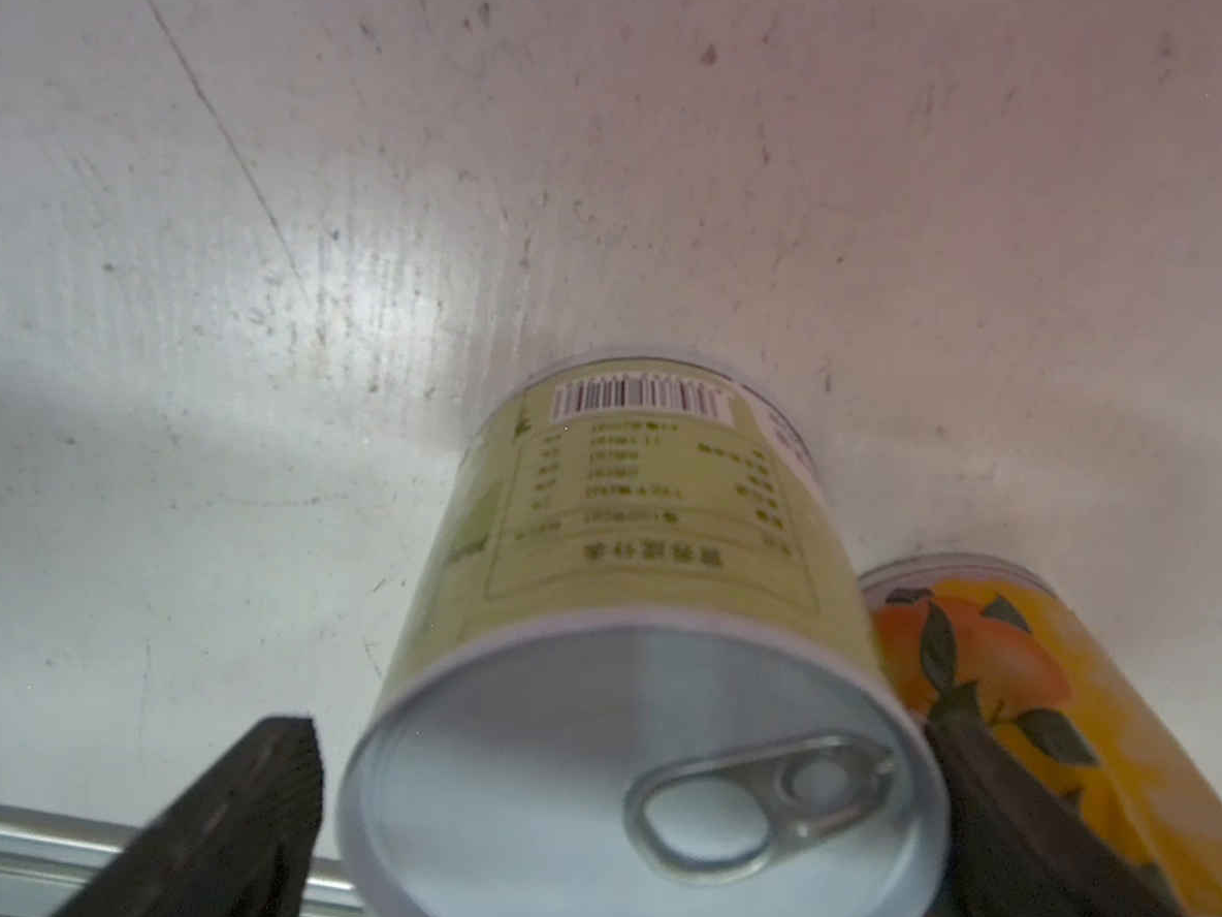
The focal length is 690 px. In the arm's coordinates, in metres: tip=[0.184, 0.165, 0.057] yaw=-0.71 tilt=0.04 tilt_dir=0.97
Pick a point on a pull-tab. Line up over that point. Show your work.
Pull-tab: at (757, 805)
Where the gripper would land: (637, 761)
Error right in the picture ≈ 0.014 m
Error up in the picture ≈ 0.010 m, ignoring height (the point only appears below the landing spot because of the viewpoint)
Picture right, in the arm's axes = (cos(yaw), sin(yaw)) = (cos(-0.71), sin(-0.71)) = (0.758, -0.652)
Picture up, in the arm's axes = (-sin(yaw), cos(yaw)) = (0.652, 0.758)
Move = error right * picture right + error up * picture up = 0.014 * (0.758, -0.652) + 0.010 * (0.652, 0.758) = (0.017, -0.002) m
Goal = tip + move = (0.184, 0.165) + (0.017, -0.002) = (0.201, 0.163) m
Distance to move = sqrt(0.017^2 + (-0.002)^2) = 0.017 m
Lined up to begin with (within 0.02 m)? 0.017 < 0.02, so yes
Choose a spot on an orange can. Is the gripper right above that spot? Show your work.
Orange can: at (1067, 714)
Where the gripper would land: (637, 761)
Error right in the picture ≈ 0.070 m
Error up in the picture ≈ -0.009 m, ignoring height (the point only appears above the landing spot because of the viewpoint)
Picture right, in the arm's axes = (cos(yaw), sin(yaw)) = (cos(-0.71), sin(-0.71)) = (0.758, -0.652)
Picture up, in the arm's axes = (-sin(yaw), cos(yaw)) = (0.652, 0.758)
Move = error right * picture right + error up * picture up = 0.070 * (0.758, -0.652) + (-0.009) * (0.652, 0.758) = (0.047, -0.052) m
Goal = tip + move = (0.184, 0.165) + (0.047, -0.052) = (0.231, 0.113) m
Distance to move = sqrt(0.047^2 + (-0.052)^2) = 0.070 m
Lined up (within 0.02 m)? 0.070 >= 0.02, so no
